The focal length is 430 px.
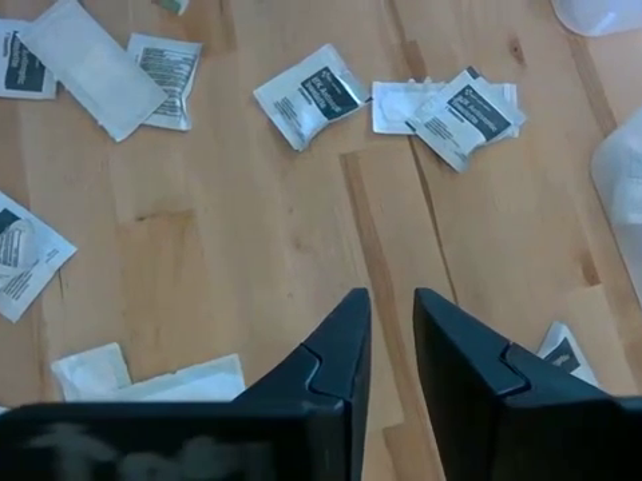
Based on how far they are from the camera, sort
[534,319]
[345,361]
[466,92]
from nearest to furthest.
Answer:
[345,361] < [534,319] < [466,92]

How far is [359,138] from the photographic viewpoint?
25.9 centimetres

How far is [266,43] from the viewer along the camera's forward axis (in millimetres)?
272

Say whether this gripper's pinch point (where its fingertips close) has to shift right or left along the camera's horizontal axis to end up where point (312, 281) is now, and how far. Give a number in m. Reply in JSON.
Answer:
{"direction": "left", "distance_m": 0.025}

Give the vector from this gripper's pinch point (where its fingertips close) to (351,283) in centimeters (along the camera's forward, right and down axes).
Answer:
(13.7, -0.3, 0.6)

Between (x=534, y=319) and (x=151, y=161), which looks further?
(x=151, y=161)

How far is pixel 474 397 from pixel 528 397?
0.043ft

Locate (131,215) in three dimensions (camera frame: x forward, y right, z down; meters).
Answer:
(0.256, -0.106, -0.014)

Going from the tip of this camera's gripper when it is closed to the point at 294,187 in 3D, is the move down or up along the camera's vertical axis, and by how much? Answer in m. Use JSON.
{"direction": "up", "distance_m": 0.049}

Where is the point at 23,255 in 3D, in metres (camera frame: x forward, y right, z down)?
(0.244, -0.157, 0.008)

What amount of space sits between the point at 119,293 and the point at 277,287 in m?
0.086

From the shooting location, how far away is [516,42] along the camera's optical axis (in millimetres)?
267

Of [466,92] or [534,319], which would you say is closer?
[534,319]

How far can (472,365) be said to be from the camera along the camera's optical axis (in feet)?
0.222

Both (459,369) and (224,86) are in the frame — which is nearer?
(459,369)

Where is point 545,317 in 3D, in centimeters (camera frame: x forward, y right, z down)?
(23.6, 12.7, 4.4)

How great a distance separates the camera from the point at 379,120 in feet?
0.852

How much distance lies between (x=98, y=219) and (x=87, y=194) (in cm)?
1.7

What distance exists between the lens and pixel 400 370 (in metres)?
0.235

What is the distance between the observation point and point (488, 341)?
0.244 feet

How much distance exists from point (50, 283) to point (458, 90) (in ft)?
0.850

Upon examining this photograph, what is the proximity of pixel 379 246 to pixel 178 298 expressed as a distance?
114 mm

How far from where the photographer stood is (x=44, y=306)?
249mm

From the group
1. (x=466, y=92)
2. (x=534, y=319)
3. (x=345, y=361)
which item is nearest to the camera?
(x=345, y=361)

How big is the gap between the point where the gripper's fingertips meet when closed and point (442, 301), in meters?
0.014

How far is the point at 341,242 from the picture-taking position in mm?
249
